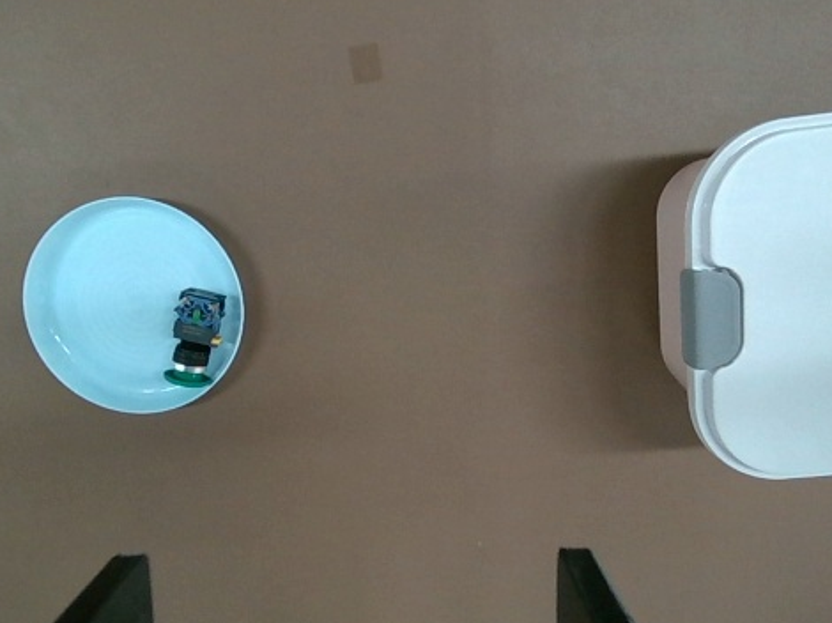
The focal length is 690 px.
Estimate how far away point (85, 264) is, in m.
0.579
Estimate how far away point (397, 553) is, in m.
0.632
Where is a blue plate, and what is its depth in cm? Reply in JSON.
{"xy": [110, 268], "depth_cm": 58.0}
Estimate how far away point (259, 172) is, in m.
0.566
